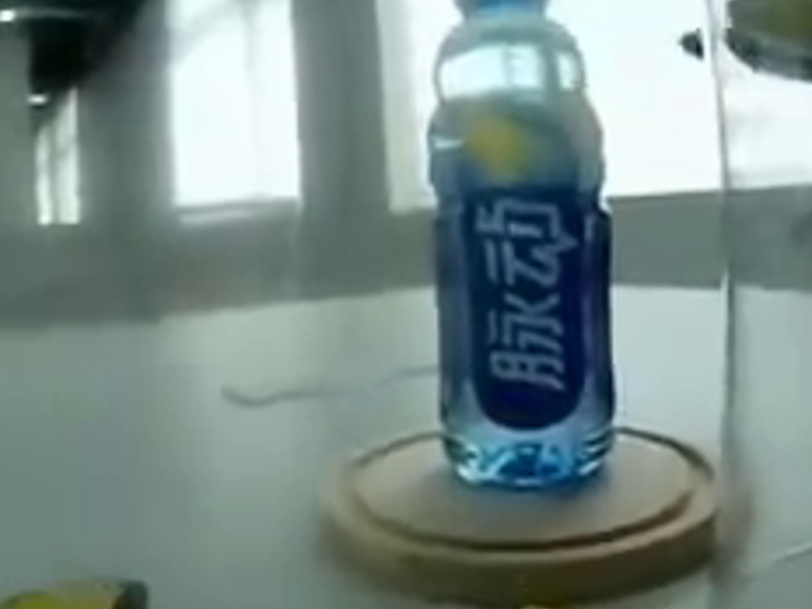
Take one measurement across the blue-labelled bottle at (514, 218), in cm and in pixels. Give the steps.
True size ≈ 6.4 cm
Endpoints: (435, 223), (606, 214)
Apparent size = √((606 − 435)² + (223 − 214)²) = 171 px
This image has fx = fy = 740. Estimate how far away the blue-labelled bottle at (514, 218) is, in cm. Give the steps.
Depth = focal length × true size ÷ apparent size = 740 × 6.4 ÷ 171 = 27.7 cm
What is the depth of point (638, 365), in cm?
56.5
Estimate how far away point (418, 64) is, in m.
2.47
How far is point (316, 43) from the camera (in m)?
3.04
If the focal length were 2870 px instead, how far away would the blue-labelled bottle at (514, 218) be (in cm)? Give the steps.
Depth = focal length × true size ÷ apparent size = 2870 × 6.4 ÷ 171 = 107.4 cm
